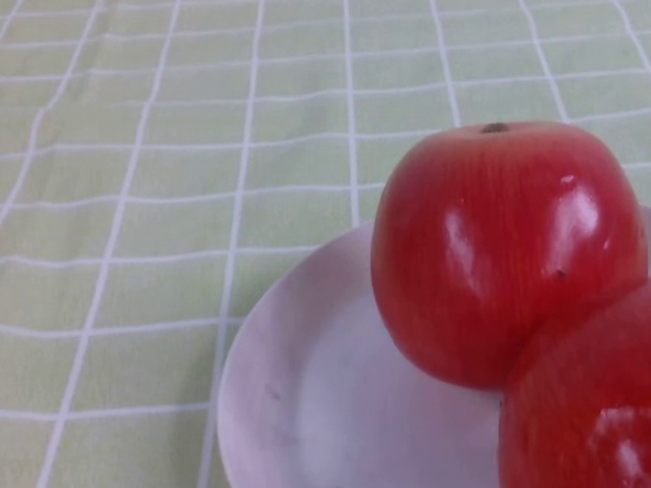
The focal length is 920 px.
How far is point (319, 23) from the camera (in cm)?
50.5
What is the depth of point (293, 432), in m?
0.281
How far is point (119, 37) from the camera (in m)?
0.506
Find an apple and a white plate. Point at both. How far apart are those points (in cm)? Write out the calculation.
Apple: at (506, 223), depth ≈ 23.1 cm
White plate: at (357, 456), depth ≈ 27.3 cm
Difference in the image plane ≈ 7.6 cm
Depth difference = 27.3 - 23.1 = 4.2 cm
Straight-line distance = sqrt(difference in the image plane^2 + depth difference^2) = sqrt(7.6^2 + 4.2^2) = 8.7 cm
